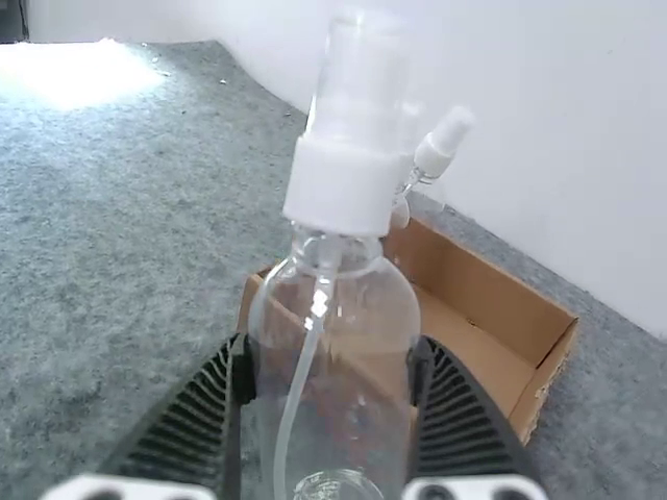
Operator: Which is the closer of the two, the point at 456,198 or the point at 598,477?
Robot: The point at 598,477.
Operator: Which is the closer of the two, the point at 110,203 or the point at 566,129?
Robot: The point at 110,203.
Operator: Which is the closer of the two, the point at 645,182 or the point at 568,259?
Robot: The point at 645,182.
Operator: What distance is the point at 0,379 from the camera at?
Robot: About 23.8 cm.
